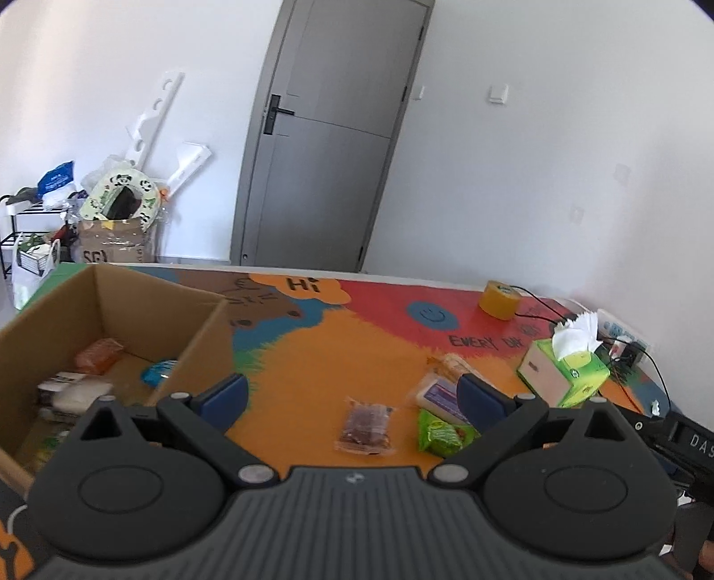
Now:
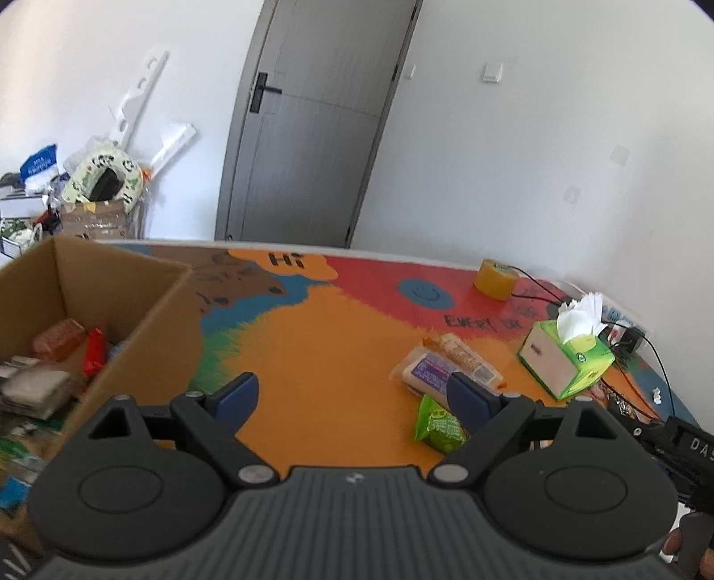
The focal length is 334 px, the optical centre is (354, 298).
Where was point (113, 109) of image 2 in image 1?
[129, 128]
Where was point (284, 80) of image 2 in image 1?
[297, 102]
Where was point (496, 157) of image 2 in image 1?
[502, 178]
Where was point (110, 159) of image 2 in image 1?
[128, 178]
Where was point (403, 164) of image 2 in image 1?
[414, 185]
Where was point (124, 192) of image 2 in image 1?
[141, 211]
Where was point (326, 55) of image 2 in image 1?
[337, 77]
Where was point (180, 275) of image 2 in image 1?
[216, 304]
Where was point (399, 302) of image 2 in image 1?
[407, 324]
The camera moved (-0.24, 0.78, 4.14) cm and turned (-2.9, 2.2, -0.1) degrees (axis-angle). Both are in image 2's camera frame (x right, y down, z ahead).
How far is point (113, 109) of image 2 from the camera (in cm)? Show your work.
Same point in image 1: (129, 128)
Lens distortion: too large to triangulate
Estimated depth ≈ 114.8 cm
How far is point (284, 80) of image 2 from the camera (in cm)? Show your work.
Same point in image 1: (297, 102)
Lens distortion: too large to triangulate
Estimated depth ≈ 146.2 cm
